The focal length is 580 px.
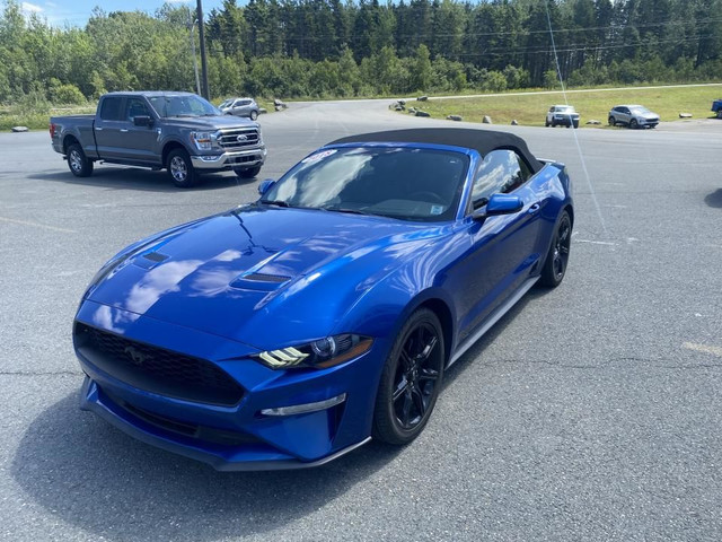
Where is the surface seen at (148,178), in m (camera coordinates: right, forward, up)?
(-4.99, 13.60, 2.16)

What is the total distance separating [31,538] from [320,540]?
1.23 m

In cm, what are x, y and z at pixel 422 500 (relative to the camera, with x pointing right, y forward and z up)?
(28, 268, -106)

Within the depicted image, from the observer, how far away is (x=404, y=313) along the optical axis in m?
2.86

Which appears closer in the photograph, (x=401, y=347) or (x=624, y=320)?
(x=401, y=347)

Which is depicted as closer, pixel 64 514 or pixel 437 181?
pixel 64 514

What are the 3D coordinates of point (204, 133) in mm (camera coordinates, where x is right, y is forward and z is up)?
(-3184, 11805, 2793)

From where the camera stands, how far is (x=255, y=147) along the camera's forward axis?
12680 mm

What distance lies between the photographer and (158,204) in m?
10.2

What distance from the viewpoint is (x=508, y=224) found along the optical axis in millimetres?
4215

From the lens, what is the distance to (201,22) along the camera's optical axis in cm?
3027

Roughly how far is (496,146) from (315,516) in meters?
3.15

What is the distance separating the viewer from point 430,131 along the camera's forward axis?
4.82 metres

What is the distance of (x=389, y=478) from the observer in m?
2.84

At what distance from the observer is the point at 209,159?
39.0ft

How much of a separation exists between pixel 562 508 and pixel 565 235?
11.9 ft

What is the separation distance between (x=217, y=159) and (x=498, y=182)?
8.65 m

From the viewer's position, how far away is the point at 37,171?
15.2m

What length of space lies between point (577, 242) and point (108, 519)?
645 centimetres

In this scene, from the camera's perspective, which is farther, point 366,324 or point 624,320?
point 624,320

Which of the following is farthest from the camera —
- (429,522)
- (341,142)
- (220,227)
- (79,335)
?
(341,142)

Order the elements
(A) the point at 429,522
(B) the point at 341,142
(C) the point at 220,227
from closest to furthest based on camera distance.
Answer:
(A) the point at 429,522 → (C) the point at 220,227 → (B) the point at 341,142

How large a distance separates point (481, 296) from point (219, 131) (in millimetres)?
9355
